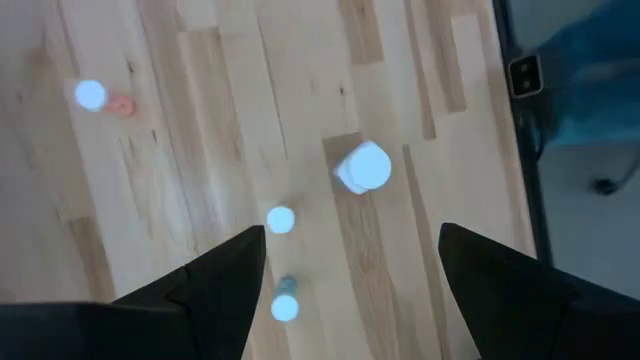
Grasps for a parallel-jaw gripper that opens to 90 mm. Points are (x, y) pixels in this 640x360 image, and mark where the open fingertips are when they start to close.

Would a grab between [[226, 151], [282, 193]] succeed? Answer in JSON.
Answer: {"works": false, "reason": "finger_hits_object"}

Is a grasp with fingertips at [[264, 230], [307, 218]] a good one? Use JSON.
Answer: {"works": true}

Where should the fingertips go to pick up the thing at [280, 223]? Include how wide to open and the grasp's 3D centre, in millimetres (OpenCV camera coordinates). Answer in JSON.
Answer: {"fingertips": [[261, 208], [303, 220]], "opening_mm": 46, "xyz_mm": [-42, 32, 340]}

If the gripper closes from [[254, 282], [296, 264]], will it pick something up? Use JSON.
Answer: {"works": false, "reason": "slips"}

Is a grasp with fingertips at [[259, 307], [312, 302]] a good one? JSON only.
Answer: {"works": true}

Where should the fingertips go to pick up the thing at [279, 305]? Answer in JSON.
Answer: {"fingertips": [[264, 295], [306, 295]]}

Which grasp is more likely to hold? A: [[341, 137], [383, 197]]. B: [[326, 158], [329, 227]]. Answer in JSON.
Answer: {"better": "A", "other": "slips"}

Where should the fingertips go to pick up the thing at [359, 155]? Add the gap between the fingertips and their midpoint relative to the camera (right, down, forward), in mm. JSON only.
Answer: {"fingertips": [[360, 202], [361, 133]], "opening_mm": 68, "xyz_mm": [38, -15, 323]}

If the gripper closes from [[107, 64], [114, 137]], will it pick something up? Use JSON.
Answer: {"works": true}

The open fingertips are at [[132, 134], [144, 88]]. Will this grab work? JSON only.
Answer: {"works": false, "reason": "slips"}

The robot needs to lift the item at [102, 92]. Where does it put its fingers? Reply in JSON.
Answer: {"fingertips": [[102, 123], [117, 79]]}

